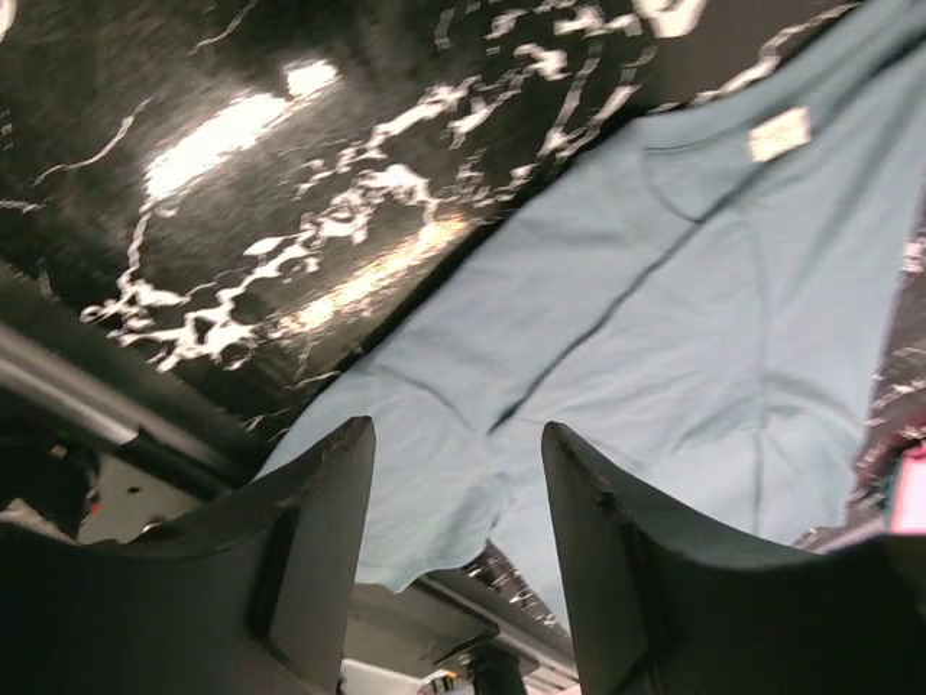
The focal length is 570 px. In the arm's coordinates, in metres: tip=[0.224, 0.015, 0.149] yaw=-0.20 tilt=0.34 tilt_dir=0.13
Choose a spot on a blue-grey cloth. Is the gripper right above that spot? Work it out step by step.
Blue-grey cloth: at (683, 304)
Spot straight below the gripper: (360, 190)
Gap right in the picture ~ 0.191 m
Gap up in the picture ~ -0.101 m
Picture right, in the arm's axes = (cos(yaw), sin(yaw)) = (cos(-0.20), sin(-0.20)) = (0.980, -0.199)
Picture up, in the arm's axes = (-sin(yaw), cos(yaw)) = (0.199, 0.980)
Move = gap right * picture right + gap up * picture up = 0.191 * (0.980, -0.199) + (-0.101) * (0.199, 0.980) = (0.167, -0.137) m
New position = tip + move = (0.224, 0.015) + (0.167, -0.137) = (0.391, -0.122) m
Distance to move = sqrt(0.167**2 + (-0.137)**2) = 0.216 m
Lined up (within 0.02 m)? 0.216 >= 0.02, so no
